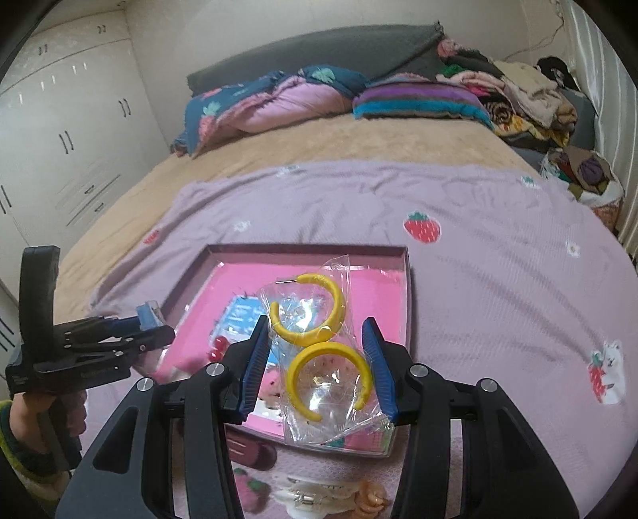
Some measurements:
The distance from the camera to the spot at pixel (282, 129) comes out to 105.8 cm.
The spot at pixel (227, 248) has a depth from the camera of 36.3 cm.
The depth at the spot at pixel (213, 250) is 37.3 cm.
Taking depth into account, the spot at pixel (213, 250) and the spot at pixel (387, 452) are 36.1 cm apart.
A straight line from the spot at pixel (227, 248) to the spot at pixel (272, 96) would be 104.9 cm long.
The direct distance between the spot at pixel (485, 180) and the spot at pixel (454, 377) works out to 42.8 cm.
